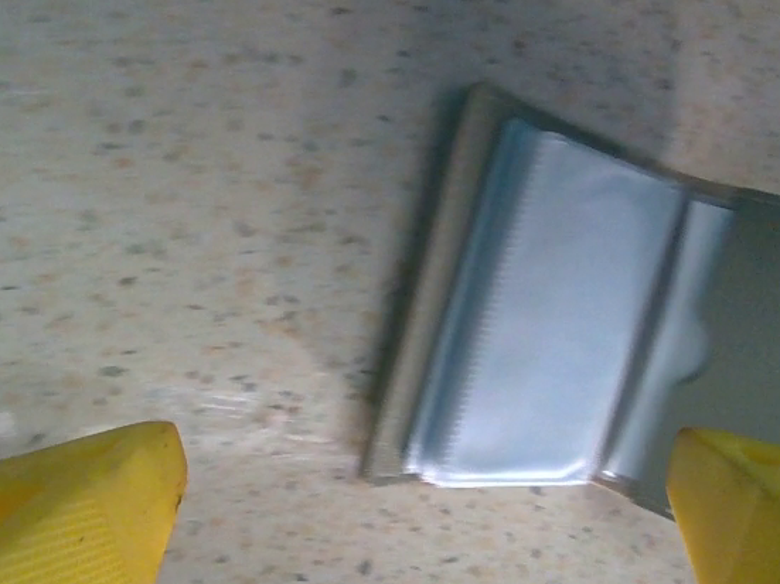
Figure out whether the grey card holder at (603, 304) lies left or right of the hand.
Right.
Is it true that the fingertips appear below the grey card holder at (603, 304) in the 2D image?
Yes.
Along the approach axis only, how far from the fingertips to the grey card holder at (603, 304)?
6.7 centimetres.
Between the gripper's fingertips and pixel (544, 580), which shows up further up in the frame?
The gripper's fingertips.
